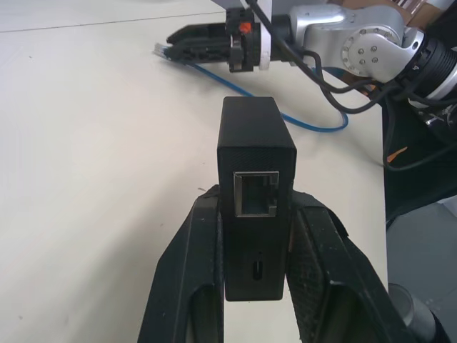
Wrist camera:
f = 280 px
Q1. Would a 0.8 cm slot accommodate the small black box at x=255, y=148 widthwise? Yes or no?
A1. No

